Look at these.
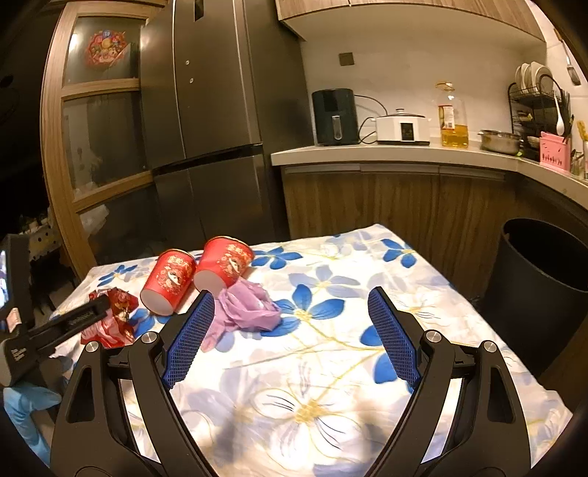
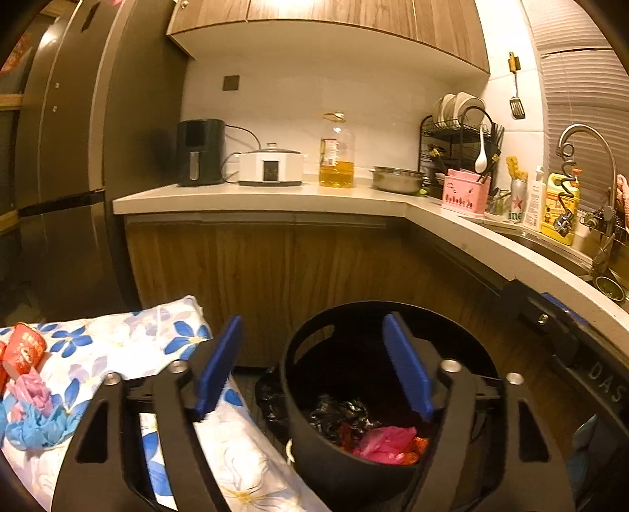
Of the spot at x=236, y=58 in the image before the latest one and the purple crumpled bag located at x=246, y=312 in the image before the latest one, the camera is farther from the spot at x=236, y=58 in the image before the latest one.
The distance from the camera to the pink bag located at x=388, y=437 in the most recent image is 25.1 cm.
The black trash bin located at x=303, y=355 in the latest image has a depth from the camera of 27.1 cm.
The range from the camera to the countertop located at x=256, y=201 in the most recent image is 66.9 cm.
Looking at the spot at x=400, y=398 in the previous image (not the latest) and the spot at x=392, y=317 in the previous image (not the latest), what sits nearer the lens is the spot at x=392, y=317 in the previous image (not the latest).
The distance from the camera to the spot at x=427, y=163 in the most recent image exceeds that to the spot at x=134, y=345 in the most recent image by 89.3 cm.
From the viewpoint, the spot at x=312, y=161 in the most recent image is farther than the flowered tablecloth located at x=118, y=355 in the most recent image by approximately 90.7 cm.
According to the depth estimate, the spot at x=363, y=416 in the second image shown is 33.0 cm from the camera.
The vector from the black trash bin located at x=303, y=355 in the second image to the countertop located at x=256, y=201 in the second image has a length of 50.7 cm.
